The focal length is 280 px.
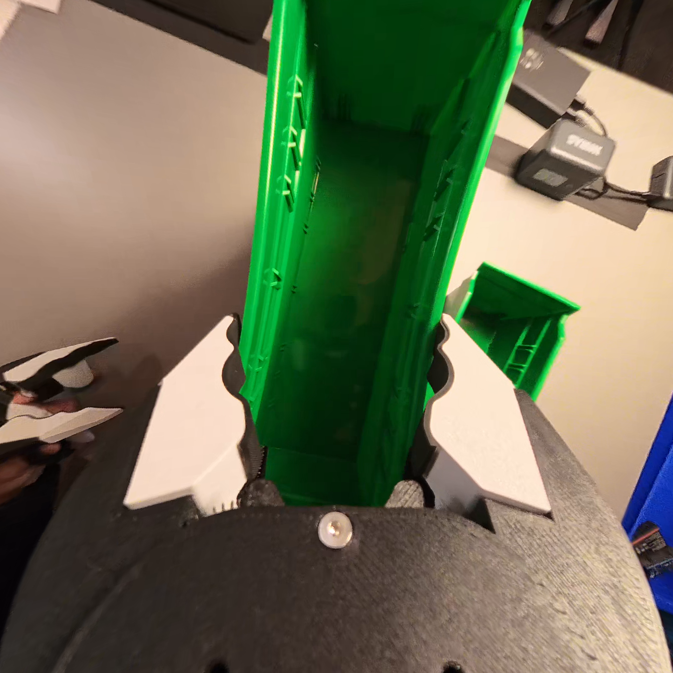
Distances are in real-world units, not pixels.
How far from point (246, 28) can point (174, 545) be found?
56.8cm

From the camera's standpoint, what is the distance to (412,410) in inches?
5.44

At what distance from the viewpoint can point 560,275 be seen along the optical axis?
0.38m

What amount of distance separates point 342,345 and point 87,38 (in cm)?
55.6

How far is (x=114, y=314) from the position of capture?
0.38 m

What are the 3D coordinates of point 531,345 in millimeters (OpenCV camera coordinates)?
(208, 10, 302)

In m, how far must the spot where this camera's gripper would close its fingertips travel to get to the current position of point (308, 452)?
0.13

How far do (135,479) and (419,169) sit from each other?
234mm

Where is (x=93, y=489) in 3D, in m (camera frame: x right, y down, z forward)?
(-0.051, 0.032, 0.059)

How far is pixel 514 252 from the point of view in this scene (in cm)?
37.8

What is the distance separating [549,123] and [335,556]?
1.751 ft

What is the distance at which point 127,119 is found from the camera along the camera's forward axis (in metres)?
0.38

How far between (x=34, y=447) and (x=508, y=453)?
416 millimetres

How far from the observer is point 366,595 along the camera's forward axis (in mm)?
43

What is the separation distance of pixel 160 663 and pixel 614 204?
1.865 feet

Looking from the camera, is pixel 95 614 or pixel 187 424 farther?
pixel 187 424

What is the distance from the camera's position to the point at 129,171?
378mm

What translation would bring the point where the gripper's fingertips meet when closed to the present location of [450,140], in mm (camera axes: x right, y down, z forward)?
(66, -97, 8)

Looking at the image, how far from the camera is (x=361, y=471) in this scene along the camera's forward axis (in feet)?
0.69

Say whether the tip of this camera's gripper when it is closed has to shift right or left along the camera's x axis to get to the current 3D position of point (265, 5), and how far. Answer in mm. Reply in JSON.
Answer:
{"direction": "left", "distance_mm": 94}

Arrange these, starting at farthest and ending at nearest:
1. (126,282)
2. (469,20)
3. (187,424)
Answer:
(126,282)
(469,20)
(187,424)

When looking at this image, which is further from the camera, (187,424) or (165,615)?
(187,424)

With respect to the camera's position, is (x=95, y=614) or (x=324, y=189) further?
(x=324, y=189)

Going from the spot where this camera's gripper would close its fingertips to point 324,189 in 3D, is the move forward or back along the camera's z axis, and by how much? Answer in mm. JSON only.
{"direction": "forward", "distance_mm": 55}

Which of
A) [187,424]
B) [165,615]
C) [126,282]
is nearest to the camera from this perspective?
[165,615]

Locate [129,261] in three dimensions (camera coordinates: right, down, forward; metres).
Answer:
(-0.276, -0.100, 0.377)

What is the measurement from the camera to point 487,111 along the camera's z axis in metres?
0.12
